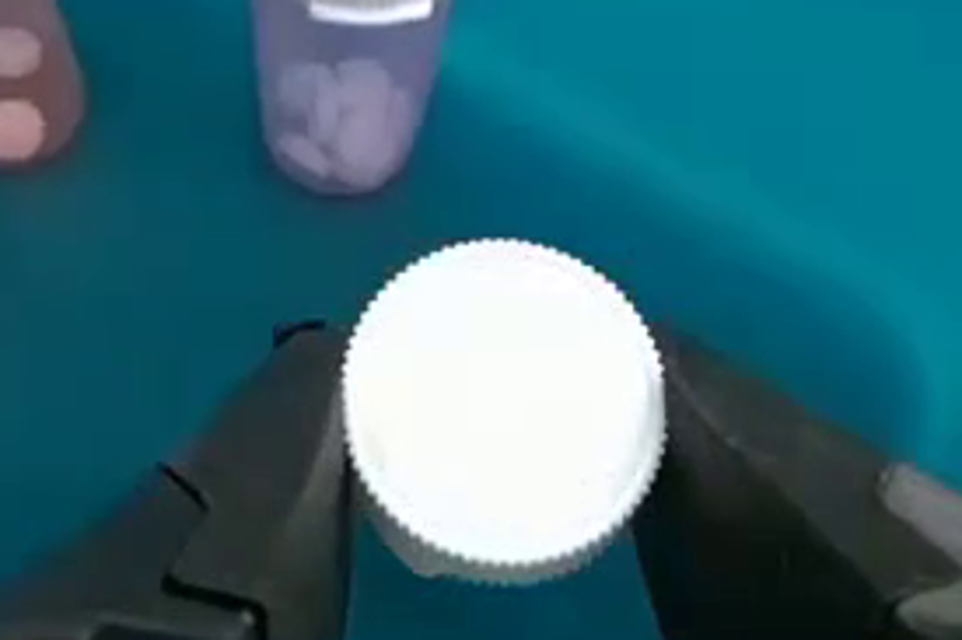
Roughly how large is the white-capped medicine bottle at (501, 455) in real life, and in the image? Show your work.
True size ~ 2.7 cm
Endpoints: (501, 239), (501, 585)
Size in the image = 585 - 239 = 346 px
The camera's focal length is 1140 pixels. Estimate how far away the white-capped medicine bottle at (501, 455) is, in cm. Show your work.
Distance from the camera = focal length * true size / size in the image = 1140 * 2.7 / 346 = 8.9 cm
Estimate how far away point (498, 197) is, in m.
0.17
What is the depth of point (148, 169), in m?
0.16
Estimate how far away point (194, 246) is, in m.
0.16
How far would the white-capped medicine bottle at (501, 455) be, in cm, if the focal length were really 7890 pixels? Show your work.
Distance from the camera = focal length * true size / size in the image = 7890 * 2.7 / 346 = 61.6 cm
